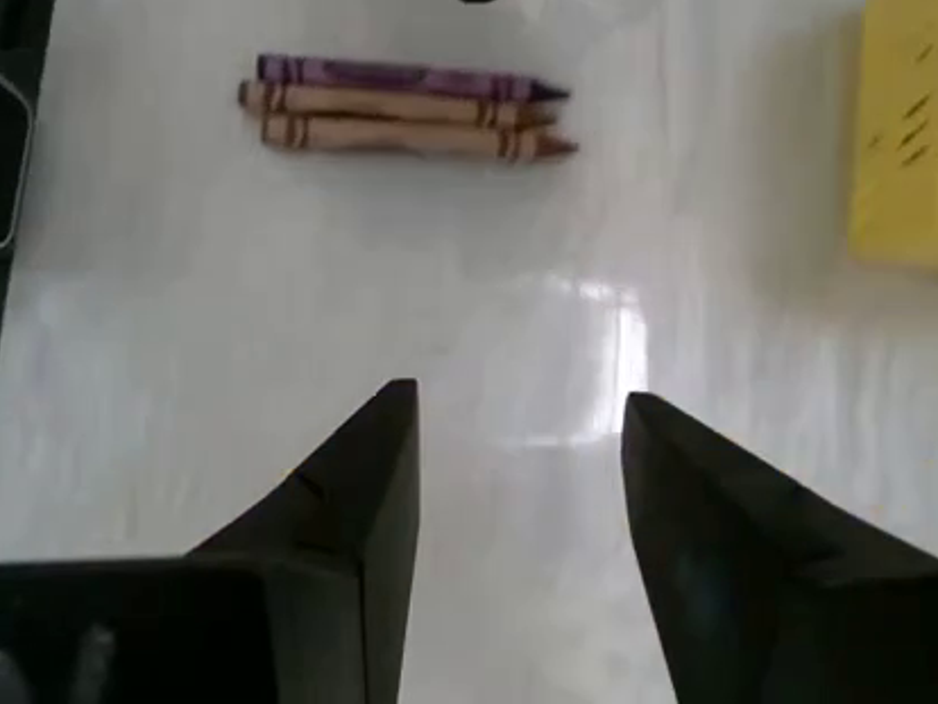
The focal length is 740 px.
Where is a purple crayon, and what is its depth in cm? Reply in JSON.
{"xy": [279, 69], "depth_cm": 20.9}
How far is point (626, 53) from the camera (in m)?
0.23
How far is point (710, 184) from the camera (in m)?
0.23
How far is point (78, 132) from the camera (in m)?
0.21
